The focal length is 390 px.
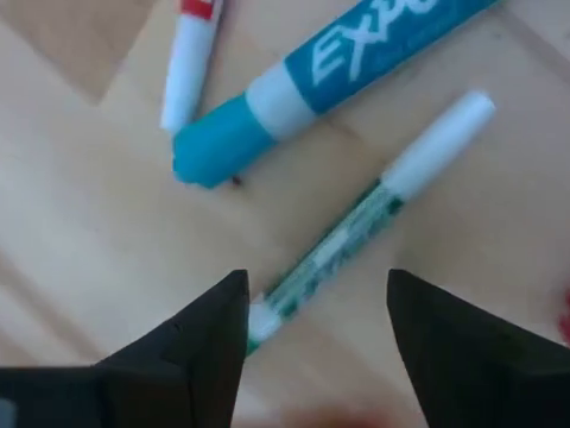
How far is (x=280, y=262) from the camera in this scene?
0.119 meters

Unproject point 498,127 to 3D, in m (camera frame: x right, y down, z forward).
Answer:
(0.053, -0.021, 0.096)

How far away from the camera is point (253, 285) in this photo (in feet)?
0.406

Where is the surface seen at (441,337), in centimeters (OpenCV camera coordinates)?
(3.1, 2.4, 7.6)

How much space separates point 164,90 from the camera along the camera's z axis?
0.375ft

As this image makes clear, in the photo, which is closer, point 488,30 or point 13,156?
point 488,30

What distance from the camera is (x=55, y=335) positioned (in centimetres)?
15.1

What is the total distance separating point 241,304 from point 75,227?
3.15 inches

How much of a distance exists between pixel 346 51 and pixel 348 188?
0.038 metres

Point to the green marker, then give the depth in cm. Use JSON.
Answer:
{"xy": [369, 232], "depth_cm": 10.2}

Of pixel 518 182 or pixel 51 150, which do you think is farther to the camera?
pixel 51 150

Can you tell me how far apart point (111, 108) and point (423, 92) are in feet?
0.303

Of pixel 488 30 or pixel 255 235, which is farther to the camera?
pixel 255 235

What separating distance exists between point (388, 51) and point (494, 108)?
3.3 centimetres

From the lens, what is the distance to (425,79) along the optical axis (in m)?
0.097

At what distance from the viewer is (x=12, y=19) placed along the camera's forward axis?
12.0cm

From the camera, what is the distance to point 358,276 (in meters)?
0.114

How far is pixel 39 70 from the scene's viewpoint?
0.123 m
